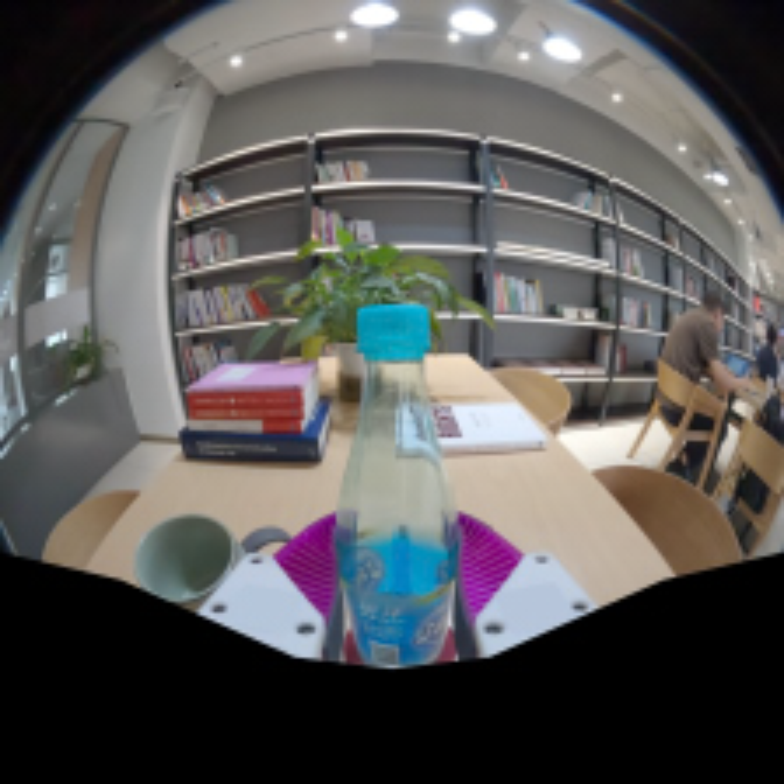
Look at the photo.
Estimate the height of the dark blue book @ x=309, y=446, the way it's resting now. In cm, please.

4.8 centimetres

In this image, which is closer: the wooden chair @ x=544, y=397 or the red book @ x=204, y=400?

The red book

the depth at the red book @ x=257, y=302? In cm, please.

181.2 centimetres

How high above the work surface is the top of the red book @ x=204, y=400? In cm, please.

10.8 centimetres

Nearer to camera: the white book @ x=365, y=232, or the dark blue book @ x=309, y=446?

The dark blue book

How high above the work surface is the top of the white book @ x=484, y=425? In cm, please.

1.9 centimetres

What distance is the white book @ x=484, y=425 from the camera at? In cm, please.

50.9 centimetres

